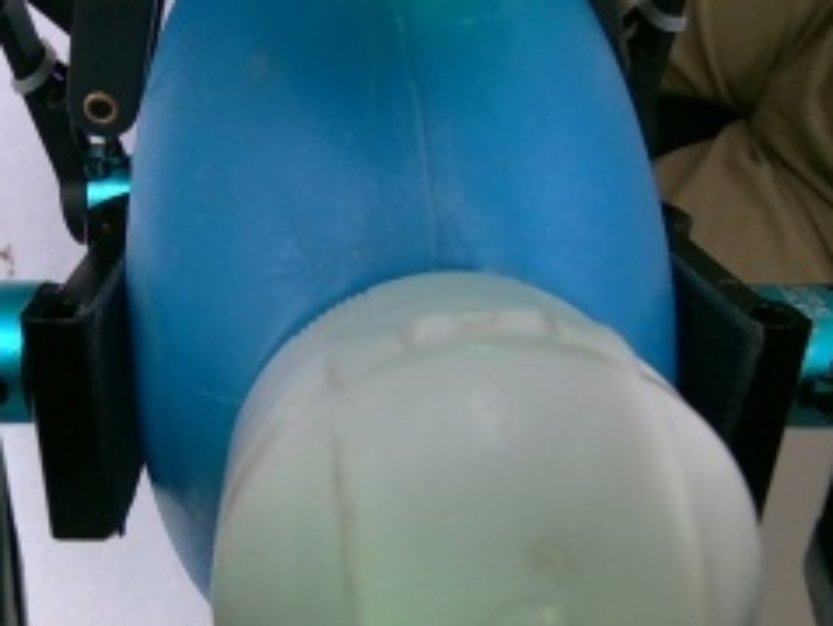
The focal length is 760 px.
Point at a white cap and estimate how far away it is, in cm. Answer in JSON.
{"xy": [481, 491], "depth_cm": 5.2}
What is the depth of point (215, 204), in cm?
7.4
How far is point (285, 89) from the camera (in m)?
0.073
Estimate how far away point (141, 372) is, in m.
0.086
